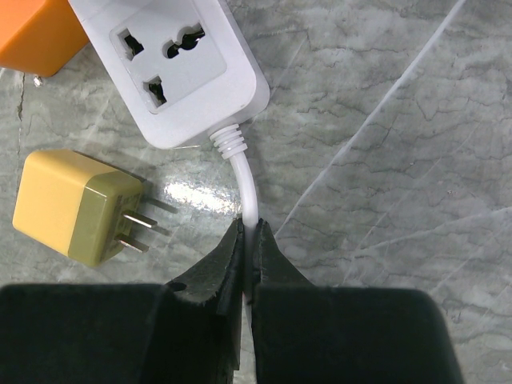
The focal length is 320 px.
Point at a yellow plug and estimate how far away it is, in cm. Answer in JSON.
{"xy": [77, 203], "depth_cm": 13.2}
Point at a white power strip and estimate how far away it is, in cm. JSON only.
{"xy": [180, 63], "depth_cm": 11.2}
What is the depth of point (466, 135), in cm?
13.1
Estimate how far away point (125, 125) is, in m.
0.151
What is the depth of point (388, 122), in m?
0.134
